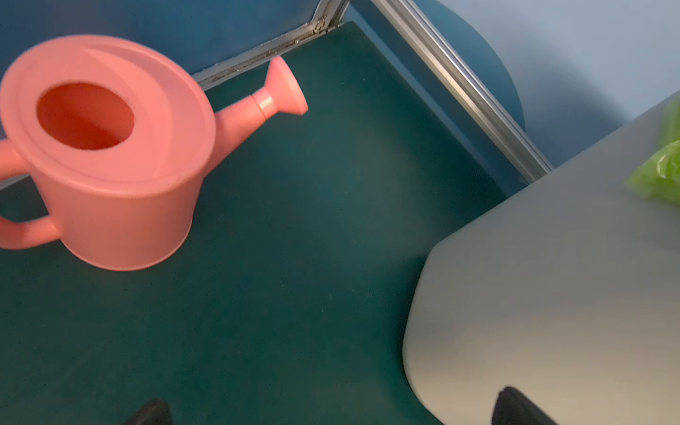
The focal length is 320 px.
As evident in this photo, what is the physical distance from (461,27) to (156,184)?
0.46 metres

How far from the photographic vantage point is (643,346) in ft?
0.52

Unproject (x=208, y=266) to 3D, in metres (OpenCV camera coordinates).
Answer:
(-0.112, 0.044, 0.264)

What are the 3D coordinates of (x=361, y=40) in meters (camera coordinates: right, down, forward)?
(0.032, -0.253, 0.516)

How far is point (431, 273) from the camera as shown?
0.35 metres

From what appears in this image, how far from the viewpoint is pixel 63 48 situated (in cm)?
15.4

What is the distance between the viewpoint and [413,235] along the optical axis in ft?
1.33

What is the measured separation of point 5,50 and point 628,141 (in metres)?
0.42

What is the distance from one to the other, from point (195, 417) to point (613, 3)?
0.56 meters

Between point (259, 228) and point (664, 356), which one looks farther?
point (259, 228)

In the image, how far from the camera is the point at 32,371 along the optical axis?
18.5 cm

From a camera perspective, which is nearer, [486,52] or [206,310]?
[206,310]

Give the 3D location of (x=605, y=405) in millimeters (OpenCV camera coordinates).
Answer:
(146, 99, 178)

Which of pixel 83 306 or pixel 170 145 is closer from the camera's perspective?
pixel 170 145

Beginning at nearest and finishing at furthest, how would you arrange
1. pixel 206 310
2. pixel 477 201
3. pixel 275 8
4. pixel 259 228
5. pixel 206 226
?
pixel 206 310 < pixel 206 226 < pixel 259 228 < pixel 275 8 < pixel 477 201

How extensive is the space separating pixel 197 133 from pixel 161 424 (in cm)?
13.8

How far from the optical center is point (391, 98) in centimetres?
49.9

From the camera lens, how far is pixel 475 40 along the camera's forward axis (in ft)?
1.51

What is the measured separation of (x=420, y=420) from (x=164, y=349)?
24.5 centimetres

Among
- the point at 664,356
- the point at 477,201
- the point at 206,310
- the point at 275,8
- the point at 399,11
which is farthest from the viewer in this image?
the point at 477,201

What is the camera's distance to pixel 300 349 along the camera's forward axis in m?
0.28

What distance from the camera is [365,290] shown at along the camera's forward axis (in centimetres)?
33.7
